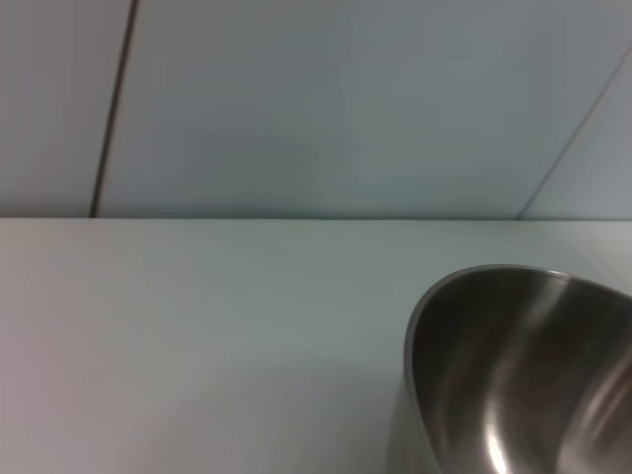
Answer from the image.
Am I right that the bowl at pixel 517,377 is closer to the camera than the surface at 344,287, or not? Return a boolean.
true
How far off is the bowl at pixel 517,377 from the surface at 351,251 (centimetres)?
about 16.7cm
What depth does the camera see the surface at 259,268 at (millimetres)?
about 376mm
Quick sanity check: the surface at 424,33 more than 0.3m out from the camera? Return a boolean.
true
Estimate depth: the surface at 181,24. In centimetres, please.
about 32.1cm
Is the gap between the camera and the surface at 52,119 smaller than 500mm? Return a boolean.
true
